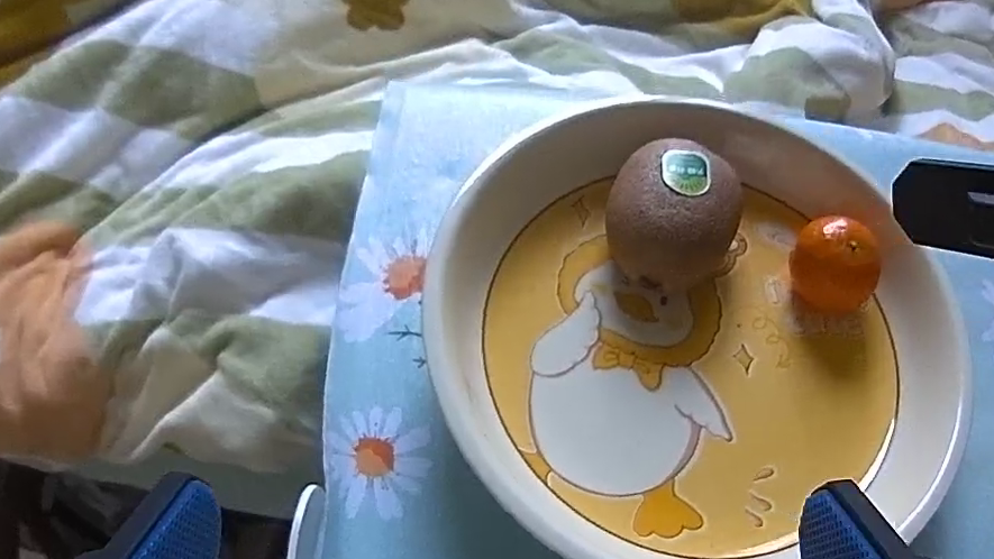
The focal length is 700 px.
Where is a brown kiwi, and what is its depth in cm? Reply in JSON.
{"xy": [676, 195], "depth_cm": 23.8}
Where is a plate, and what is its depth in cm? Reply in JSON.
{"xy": [658, 439], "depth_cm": 22.6}
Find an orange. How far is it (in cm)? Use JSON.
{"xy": [832, 267], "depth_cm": 23.7}
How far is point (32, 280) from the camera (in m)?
0.464
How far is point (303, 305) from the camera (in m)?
0.436
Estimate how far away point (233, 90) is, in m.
0.558
